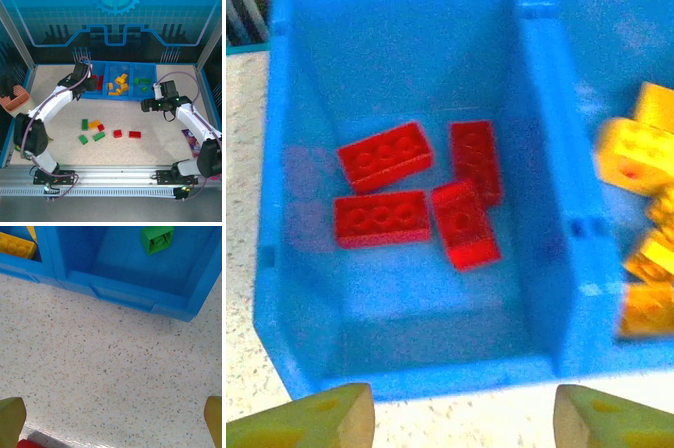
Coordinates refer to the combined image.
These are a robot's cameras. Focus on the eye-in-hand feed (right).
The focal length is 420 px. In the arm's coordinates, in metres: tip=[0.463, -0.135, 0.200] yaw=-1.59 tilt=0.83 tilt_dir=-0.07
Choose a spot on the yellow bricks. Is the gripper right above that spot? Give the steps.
Yellow bricks: pixel (638, 150)
Where the gripper would land: (447, 409)
Offset right in the picture: about 0.132 m
Offset up in the picture: about 0.172 m
Picture right, in the arm's axes = (cos(yaw), sin(yaw)) = (cos(-1.59), sin(-1.59)) = (-0.019, -1.000)
Picture up, in the arm's axes = (-sin(yaw), cos(yaw)) = (1.000, -0.019)
Move = offset right * picture right + offset up * picture up = 0.132 * (-0.019, -1.000) + 0.172 * (1.000, -0.019) = (0.169, -0.135) m
Target = tip + move = (0.463, -0.135) + (0.169, -0.135) = (0.632, -0.270) m
Length of the move = sqrt(0.169^2 + (-0.135)^2) = 0.216 m
Lined up (within 0.02 m)? 0.216 >= 0.02, so no
